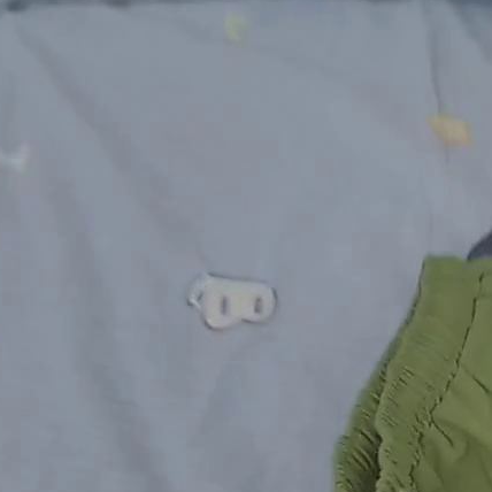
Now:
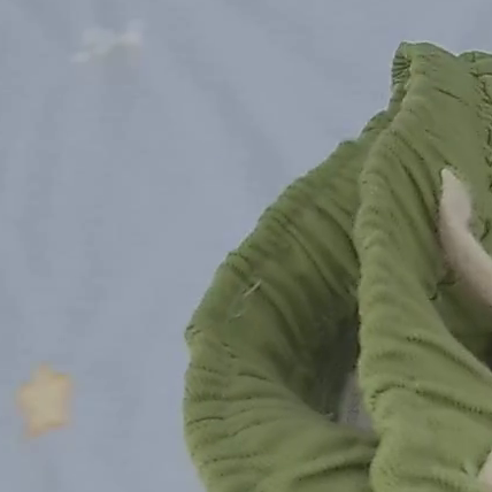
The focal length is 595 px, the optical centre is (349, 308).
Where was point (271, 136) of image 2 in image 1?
[104, 279]
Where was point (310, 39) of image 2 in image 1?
[162, 197]
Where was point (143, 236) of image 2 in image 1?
out of view
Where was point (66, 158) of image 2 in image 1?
out of view
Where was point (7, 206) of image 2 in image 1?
out of view
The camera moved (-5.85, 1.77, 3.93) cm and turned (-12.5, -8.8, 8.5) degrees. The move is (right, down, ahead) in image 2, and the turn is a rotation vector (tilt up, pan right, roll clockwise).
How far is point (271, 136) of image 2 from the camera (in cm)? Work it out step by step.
Same point in image 1: (104, 279)
Lens distortion: too large to triangulate
Estimated depth: about 31.2 cm
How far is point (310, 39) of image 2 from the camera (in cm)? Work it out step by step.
Same point in image 1: (162, 197)
Lens distortion: too large to triangulate
Estimated depth: about 33.1 cm
